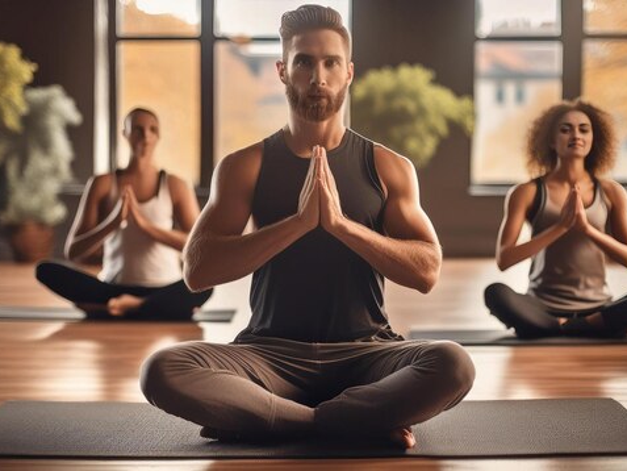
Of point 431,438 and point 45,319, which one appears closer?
point 431,438

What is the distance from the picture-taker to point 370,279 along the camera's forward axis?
2.85 m

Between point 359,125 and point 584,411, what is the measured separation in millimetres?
5129

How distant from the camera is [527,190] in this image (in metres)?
4.45

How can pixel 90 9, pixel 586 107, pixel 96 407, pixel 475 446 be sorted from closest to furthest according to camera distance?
pixel 475 446 < pixel 96 407 < pixel 586 107 < pixel 90 9

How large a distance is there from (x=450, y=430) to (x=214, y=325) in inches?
91.4

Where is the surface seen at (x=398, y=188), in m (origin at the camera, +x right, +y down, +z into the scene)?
(0.22, -0.12, 2.86)

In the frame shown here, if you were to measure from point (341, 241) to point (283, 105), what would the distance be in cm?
641

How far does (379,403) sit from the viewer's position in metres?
2.60

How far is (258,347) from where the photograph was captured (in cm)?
285

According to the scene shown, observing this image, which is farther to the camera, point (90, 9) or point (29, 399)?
point (90, 9)

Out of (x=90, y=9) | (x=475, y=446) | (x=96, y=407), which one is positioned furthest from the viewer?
(x=90, y=9)

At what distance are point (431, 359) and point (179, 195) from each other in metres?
2.61

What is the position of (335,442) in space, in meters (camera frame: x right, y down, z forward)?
(0.05, 0.50, 2.72)

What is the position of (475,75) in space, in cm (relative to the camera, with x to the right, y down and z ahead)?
(125, -123, 874)

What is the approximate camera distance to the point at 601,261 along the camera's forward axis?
4514mm

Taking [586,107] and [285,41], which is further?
[586,107]

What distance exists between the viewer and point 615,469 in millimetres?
2507

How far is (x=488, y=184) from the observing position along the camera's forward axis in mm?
9026

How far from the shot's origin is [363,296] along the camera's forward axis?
286 centimetres

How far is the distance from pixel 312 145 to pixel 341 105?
0.45 ft

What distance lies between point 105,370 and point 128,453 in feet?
4.13

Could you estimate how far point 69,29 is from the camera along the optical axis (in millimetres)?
8787
